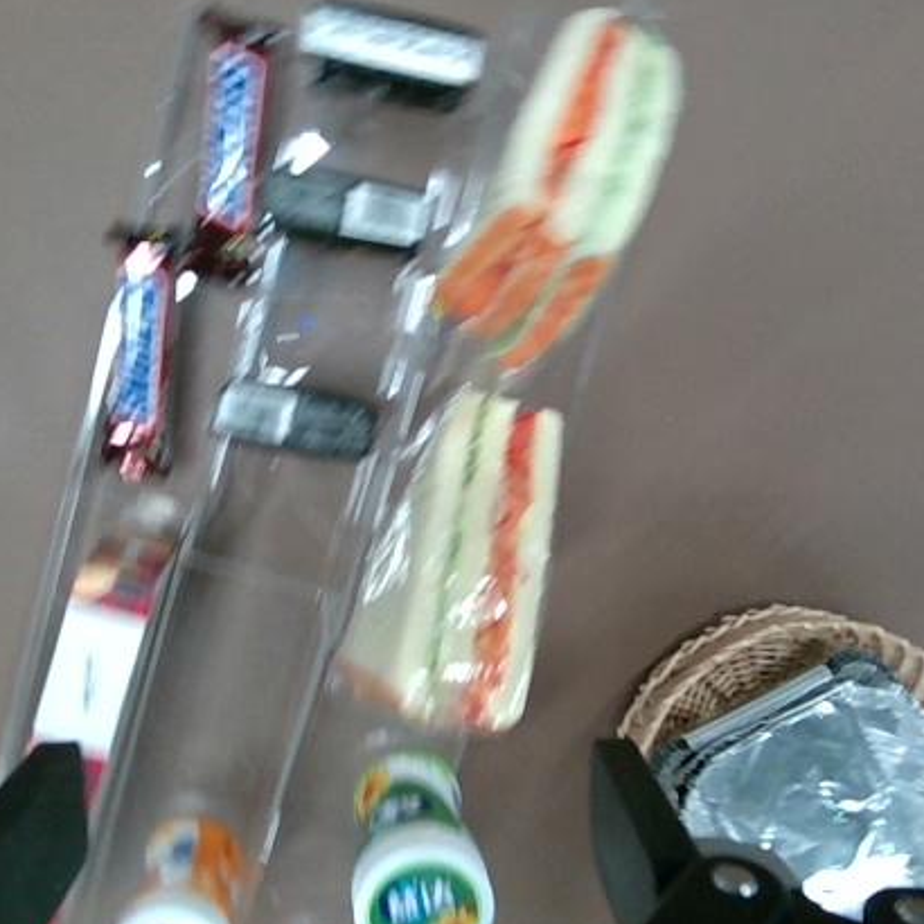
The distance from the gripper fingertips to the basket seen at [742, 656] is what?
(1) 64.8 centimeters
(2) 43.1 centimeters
2

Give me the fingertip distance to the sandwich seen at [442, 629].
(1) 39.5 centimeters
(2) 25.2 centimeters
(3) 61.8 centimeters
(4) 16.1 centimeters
4

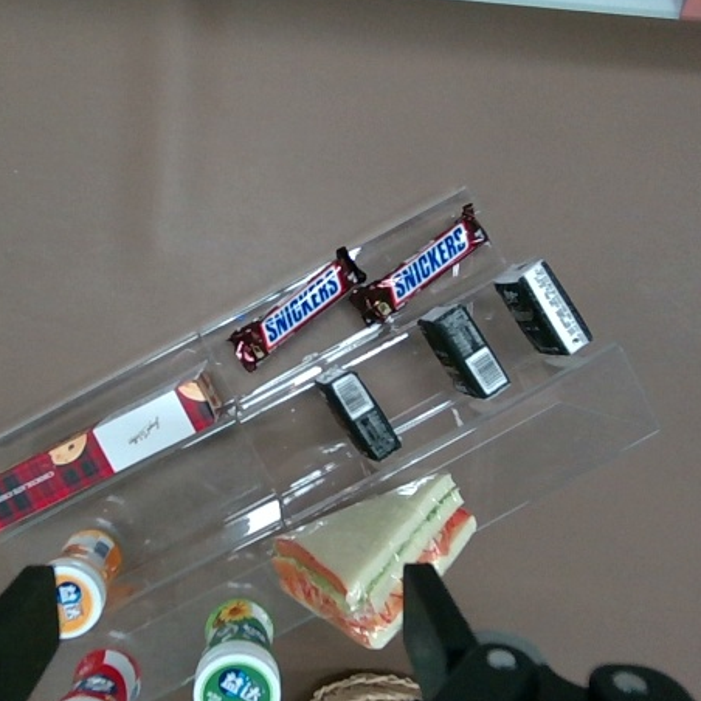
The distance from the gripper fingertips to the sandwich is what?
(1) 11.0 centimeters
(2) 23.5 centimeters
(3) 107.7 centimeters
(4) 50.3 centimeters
2

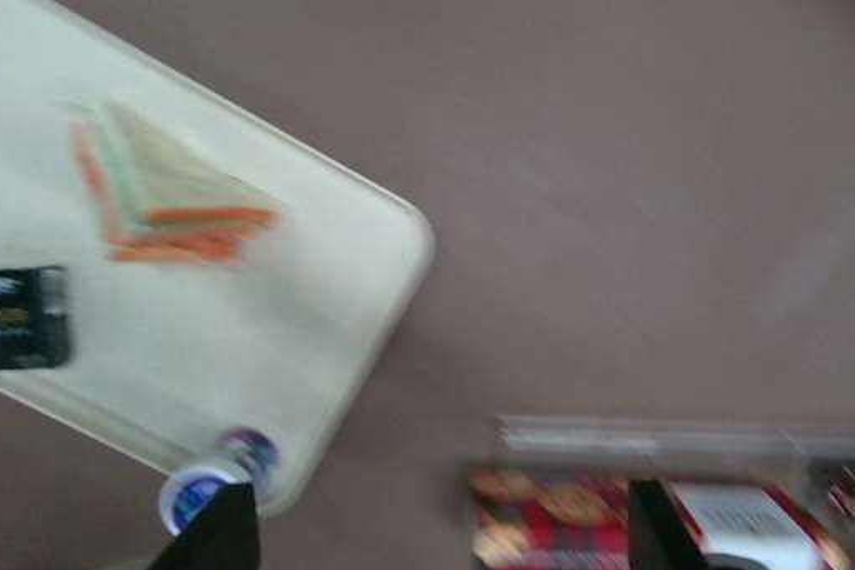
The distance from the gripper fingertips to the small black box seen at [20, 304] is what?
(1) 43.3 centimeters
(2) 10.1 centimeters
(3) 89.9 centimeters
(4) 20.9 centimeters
1

